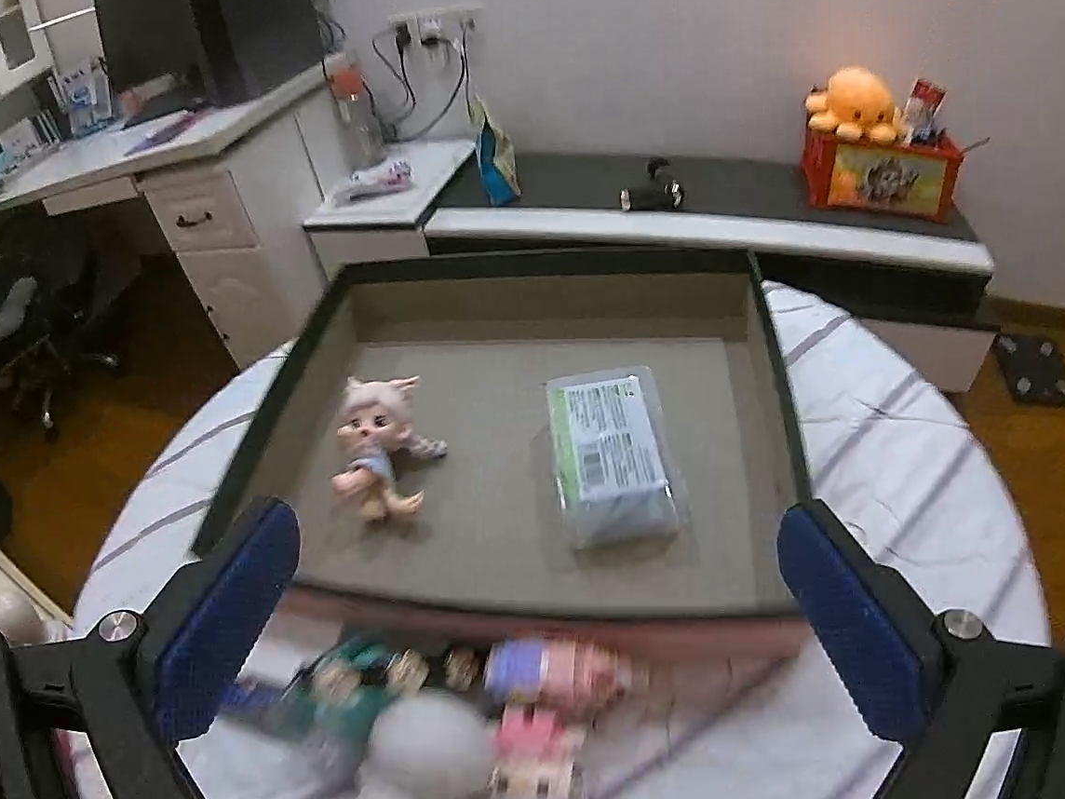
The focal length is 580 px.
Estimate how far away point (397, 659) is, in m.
0.186
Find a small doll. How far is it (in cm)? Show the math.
Pixel: (377, 428)
Edge pixels: (384, 518), (397, 379)
Size in pixels = √((397 − 384)² + (518 − 379)²) = 140 px
Real size ≈ 7.6 cm
Distance from the camera = focal length × real size / size in pixels = 580 × 7.6 / 140 = 31.5 cm
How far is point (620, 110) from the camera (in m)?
1.241
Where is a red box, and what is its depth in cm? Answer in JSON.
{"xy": [909, 181], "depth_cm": 93.8}
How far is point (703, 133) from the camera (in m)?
1.224
